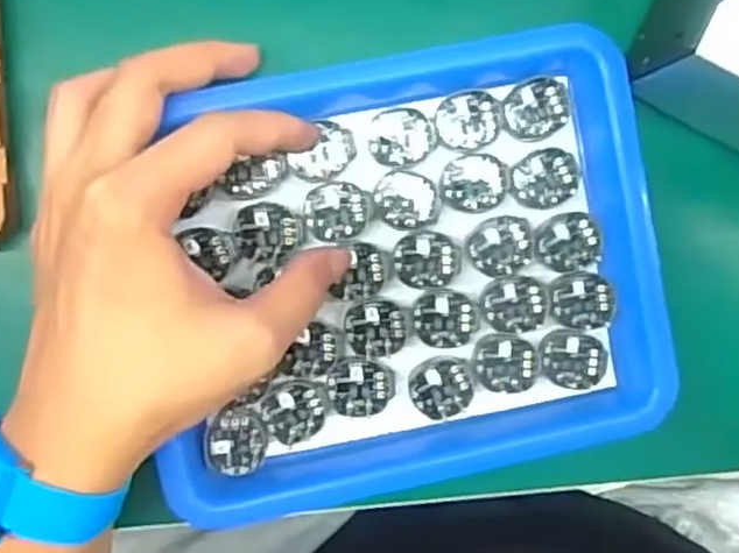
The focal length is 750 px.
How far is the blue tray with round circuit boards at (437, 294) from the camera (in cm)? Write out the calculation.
Endpoints: (155, 460), (678, 370)
Real size ≈ 22.1 cm
Size in the image = √((678 - 155)² + (460 - 370)²) = 531 px
Distance = focal length × real size / size in the image = 750 × 22.1 / 531 = 31.2 cm
